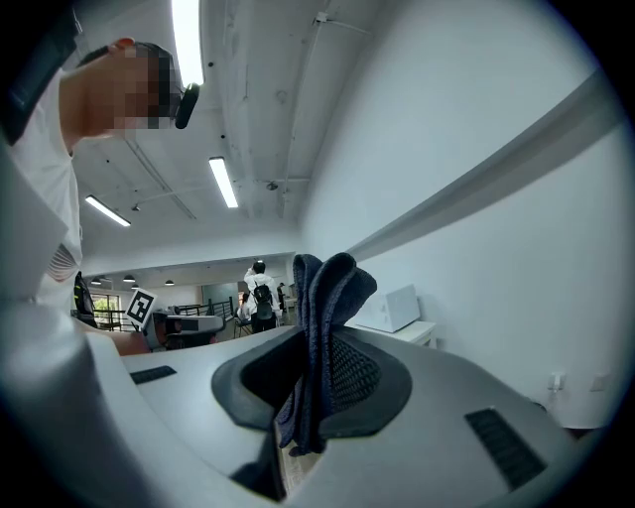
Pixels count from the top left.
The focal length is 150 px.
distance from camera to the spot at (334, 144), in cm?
It's roughly 163.1cm from the lens.
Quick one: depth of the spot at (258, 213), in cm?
About 392.0cm from the camera.
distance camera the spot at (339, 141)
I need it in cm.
It's 151.6cm away.
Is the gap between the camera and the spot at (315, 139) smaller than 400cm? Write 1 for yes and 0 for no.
1
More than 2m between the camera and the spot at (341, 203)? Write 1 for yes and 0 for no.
0
